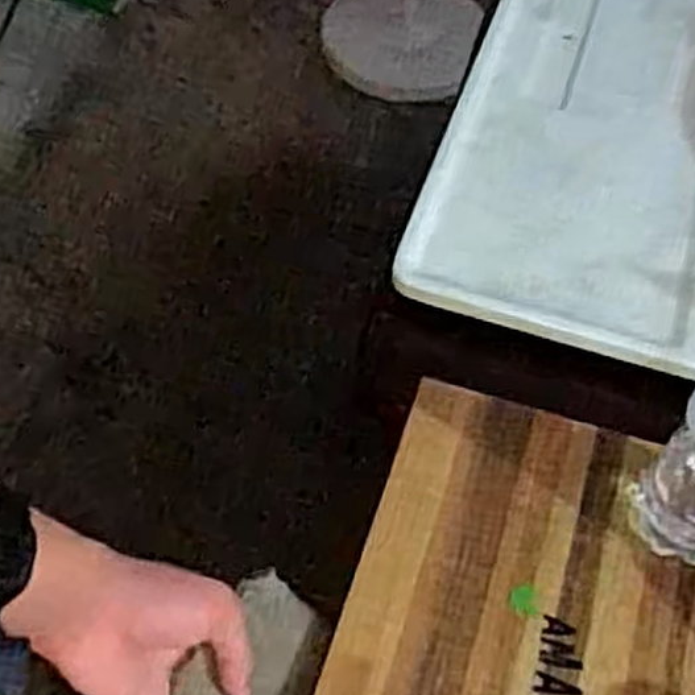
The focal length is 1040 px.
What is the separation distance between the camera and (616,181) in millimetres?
788

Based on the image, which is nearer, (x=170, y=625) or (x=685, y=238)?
(x=170, y=625)

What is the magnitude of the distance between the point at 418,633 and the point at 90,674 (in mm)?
176

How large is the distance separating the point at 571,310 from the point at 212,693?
34.0 centimetres

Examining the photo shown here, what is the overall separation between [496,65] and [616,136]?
124mm

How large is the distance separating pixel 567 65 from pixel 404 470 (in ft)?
1.381

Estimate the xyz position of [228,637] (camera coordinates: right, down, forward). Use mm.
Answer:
(-64, 158, 573)

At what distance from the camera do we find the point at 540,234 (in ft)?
2.474

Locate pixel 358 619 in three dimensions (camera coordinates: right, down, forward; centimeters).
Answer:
(0.7, 15.4, 59.2)

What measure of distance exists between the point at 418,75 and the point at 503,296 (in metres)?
1.338

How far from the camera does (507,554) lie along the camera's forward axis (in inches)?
23.95

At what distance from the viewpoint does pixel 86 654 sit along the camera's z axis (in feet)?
1.764

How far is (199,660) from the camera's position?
0.583 m

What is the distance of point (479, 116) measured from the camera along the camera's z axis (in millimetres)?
830

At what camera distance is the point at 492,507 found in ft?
2.050

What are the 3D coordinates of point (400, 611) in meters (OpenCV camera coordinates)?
(0.031, 0.150, 0.594)

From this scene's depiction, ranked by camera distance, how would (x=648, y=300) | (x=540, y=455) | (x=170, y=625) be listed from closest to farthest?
(x=170, y=625), (x=540, y=455), (x=648, y=300)

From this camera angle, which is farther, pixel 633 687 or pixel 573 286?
pixel 573 286

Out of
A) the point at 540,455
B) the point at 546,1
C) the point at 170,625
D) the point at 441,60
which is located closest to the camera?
the point at 170,625

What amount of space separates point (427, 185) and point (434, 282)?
0.306 ft

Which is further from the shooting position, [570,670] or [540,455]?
[540,455]

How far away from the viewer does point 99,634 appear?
537 millimetres

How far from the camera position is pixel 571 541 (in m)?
0.621
